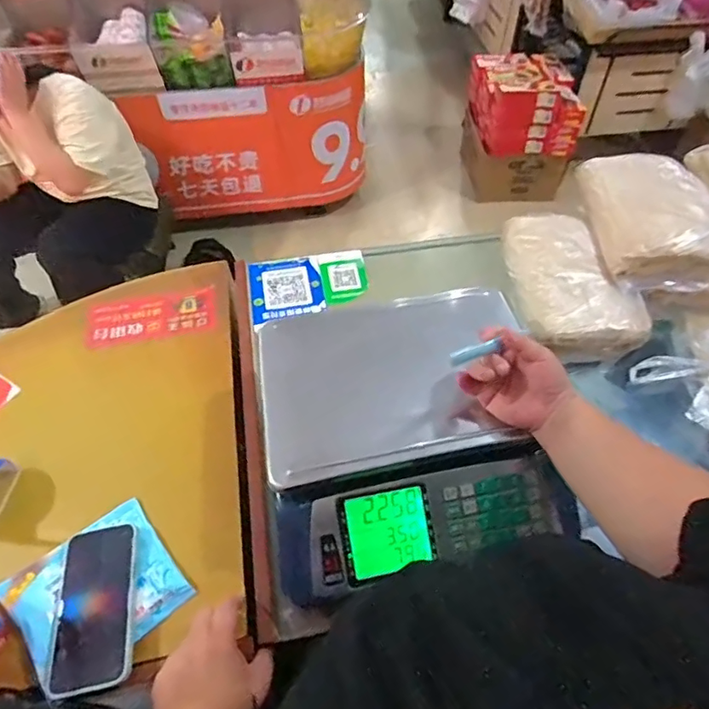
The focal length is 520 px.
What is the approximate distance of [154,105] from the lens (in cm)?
190.0

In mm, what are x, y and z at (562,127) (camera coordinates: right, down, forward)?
(885, -964, 2161)

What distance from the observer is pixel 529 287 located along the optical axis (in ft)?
2.645

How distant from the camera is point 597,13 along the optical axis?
7.192 feet

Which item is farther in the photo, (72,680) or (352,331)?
(352,331)

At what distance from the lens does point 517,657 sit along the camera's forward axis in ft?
1.742

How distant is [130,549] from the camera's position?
1.991 ft

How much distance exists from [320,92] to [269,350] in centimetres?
159.5

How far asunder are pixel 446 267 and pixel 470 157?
3.705ft

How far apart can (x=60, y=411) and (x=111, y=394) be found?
67 millimetres

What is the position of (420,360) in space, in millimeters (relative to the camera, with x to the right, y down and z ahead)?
(92, 9, 711)

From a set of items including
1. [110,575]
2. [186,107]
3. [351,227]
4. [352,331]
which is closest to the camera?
[110,575]

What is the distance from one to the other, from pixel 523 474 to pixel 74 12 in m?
2.161

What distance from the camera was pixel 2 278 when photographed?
1.830 meters

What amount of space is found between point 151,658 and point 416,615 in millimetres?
285

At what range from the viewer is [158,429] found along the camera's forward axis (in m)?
0.735

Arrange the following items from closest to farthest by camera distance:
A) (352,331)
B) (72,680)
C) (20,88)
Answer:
(72,680), (352,331), (20,88)

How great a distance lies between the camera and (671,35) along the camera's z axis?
221.7 centimetres

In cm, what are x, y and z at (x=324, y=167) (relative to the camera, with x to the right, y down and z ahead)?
(-12.0, -76.9, 215.3)

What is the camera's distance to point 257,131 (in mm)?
2040

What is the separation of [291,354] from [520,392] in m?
0.296

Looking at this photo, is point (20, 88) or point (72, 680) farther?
point (20, 88)

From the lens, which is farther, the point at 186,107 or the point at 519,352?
the point at 186,107
